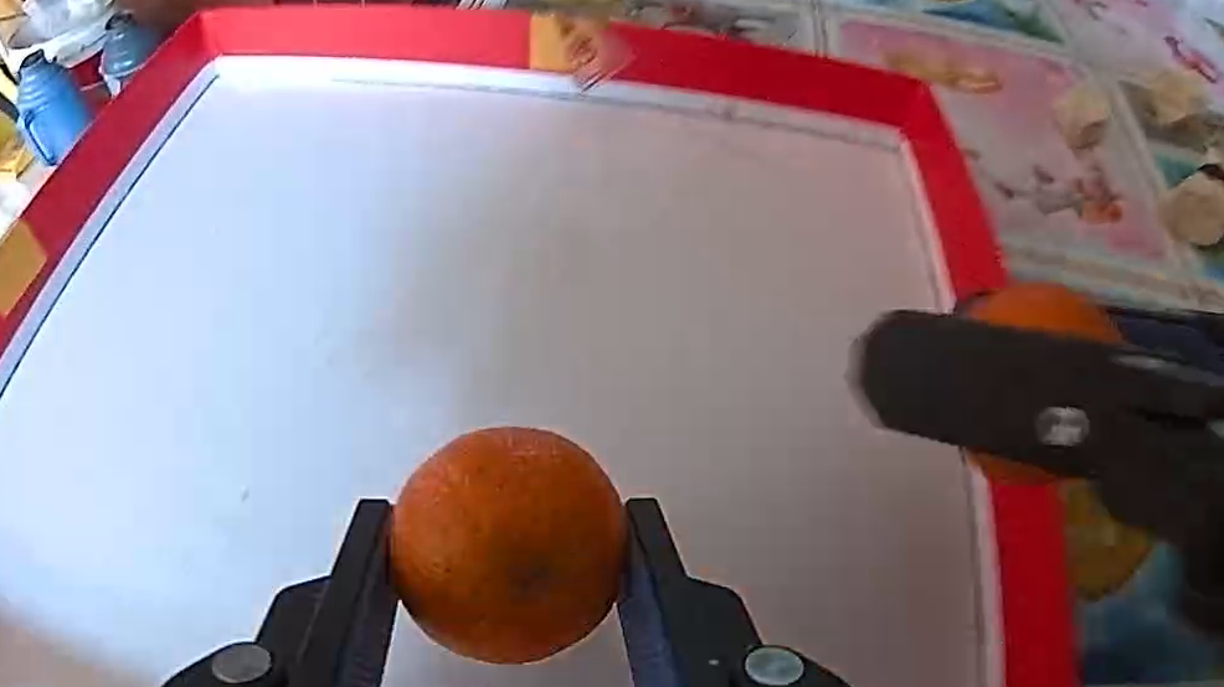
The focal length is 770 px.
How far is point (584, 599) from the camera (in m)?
0.100
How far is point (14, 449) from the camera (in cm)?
16.9
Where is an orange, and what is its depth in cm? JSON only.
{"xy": [507, 541], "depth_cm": 9.7}
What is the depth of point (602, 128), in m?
0.235
